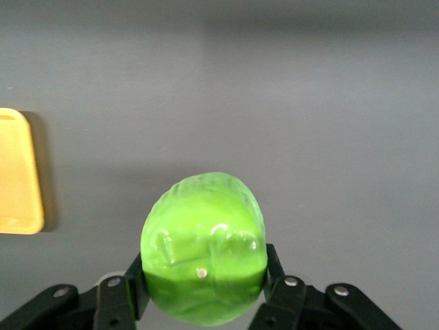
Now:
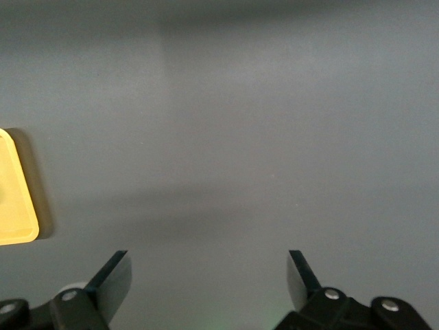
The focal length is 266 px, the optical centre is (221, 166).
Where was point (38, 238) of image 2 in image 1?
[41, 231]
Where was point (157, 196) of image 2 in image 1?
hidden
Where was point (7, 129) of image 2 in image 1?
[22, 112]
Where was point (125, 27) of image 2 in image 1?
[167, 20]
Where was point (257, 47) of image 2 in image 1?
[310, 63]
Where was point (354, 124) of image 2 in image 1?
[402, 163]
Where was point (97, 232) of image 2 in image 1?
[103, 234]
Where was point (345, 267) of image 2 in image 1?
hidden
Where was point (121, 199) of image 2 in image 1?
[134, 204]
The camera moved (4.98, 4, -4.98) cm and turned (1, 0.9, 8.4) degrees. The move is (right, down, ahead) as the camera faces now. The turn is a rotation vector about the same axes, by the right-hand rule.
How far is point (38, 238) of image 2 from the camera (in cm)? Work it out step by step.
In image 1: (41, 231)
Lens distortion: small
With the camera's turn undone = (41, 231) rotated by (-1, -0.9, -8.4) degrees = (46, 263)
Parallax in y = 263 - 238 = 25 px
Pixels from centre = 263 - 166 = 97 px
Depth = (focal length × move down - pixels from centre × move ahead) / parallax = (266 × 4 - 97 × (-4.98)) / 25 = (1064 - (-483.06)) / 25 = 1547.06 / 25 = 61.9 cm
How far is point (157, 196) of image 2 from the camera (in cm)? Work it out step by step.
In image 1: hidden, so can't triangulate
Estimated depth ≈ 59.1 cm
